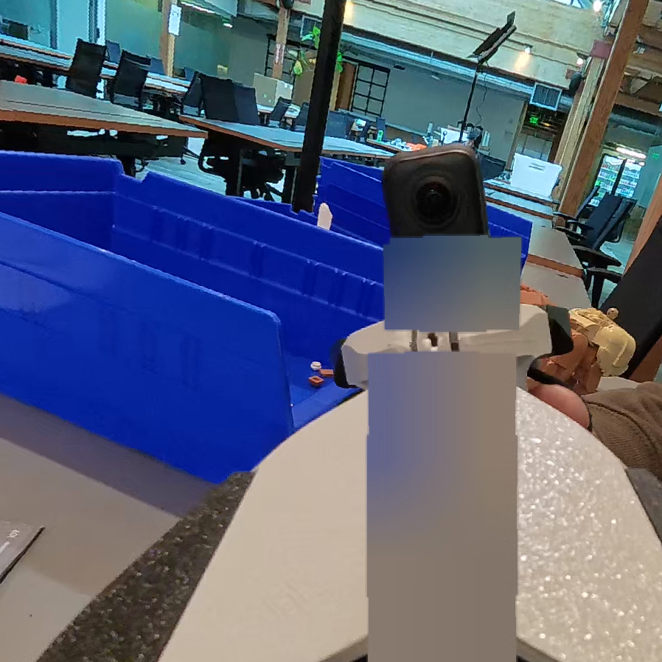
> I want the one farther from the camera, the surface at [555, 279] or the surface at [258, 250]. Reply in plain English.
The surface at [555, 279], by depth.
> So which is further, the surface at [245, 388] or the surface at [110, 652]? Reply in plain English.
My answer is the surface at [245, 388].
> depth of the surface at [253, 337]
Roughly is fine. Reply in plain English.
0.26 m or so.
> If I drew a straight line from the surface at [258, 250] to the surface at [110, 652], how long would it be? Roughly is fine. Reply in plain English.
Approximately 0.44 m.
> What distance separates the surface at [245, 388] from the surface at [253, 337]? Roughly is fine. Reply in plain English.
My estimate is 0.03 m.
